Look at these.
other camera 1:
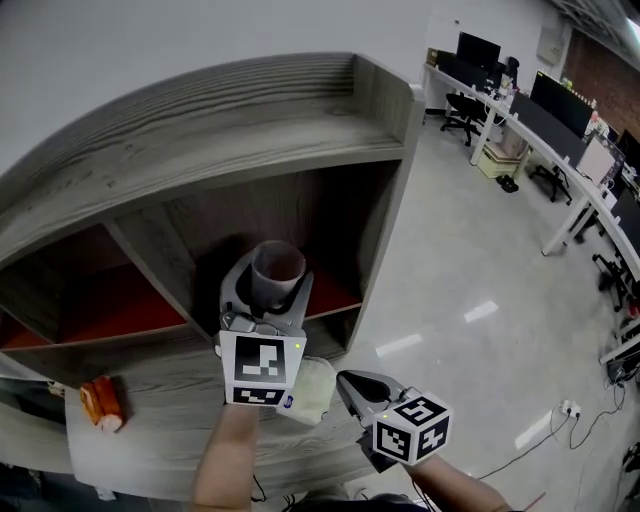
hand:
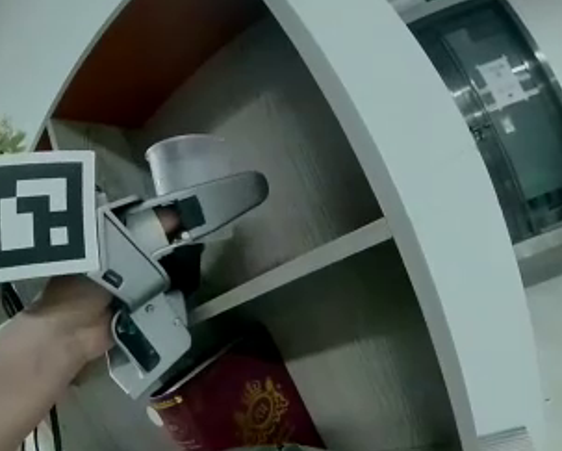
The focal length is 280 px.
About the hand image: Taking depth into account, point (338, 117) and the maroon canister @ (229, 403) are 25.6 centimetres apart.
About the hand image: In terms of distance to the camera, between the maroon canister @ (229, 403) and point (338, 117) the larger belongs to the maroon canister @ (229, 403).
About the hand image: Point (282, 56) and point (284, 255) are 22.0 centimetres apart.
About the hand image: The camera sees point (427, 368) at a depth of 25.4 centimetres.
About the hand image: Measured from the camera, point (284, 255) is 31.6 centimetres away.
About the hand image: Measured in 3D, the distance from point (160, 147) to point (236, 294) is 12.2 centimetres.
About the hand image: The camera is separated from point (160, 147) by 20.6 centimetres.
